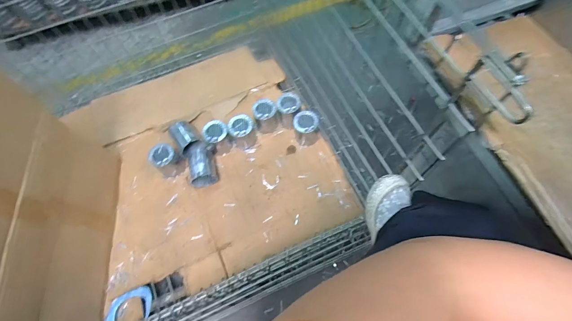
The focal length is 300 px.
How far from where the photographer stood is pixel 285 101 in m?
1.076

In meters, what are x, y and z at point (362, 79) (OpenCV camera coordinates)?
(0.171, -0.182, 0.670)

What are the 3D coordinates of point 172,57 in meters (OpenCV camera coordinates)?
(-0.531, -0.481, 1.391)

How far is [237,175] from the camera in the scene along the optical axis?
3.557 feet

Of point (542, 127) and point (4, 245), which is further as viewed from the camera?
point (4, 245)

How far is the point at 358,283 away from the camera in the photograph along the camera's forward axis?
22.3cm

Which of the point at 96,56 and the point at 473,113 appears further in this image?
the point at 96,56

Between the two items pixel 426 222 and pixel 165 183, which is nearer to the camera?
pixel 426 222

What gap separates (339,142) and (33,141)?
33.04 inches

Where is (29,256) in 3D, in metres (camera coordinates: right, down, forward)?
(-0.611, 0.229, 0.710)

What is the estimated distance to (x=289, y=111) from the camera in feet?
3.431

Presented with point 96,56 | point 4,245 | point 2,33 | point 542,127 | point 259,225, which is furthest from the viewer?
point 2,33

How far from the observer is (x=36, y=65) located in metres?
1.154

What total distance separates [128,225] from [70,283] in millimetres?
237

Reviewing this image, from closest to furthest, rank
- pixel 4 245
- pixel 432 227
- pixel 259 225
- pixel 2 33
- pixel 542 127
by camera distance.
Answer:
pixel 432 227, pixel 542 127, pixel 4 245, pixel 259 225, pixel 2 33

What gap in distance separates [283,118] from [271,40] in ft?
1.031

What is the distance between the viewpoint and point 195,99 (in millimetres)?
1262

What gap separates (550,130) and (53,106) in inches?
62.12

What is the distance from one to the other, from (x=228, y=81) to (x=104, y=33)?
0.493m

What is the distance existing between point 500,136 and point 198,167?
0.844 m

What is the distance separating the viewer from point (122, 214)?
1.045 metres

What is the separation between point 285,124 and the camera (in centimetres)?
117.4

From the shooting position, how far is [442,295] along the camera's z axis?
0.716ft
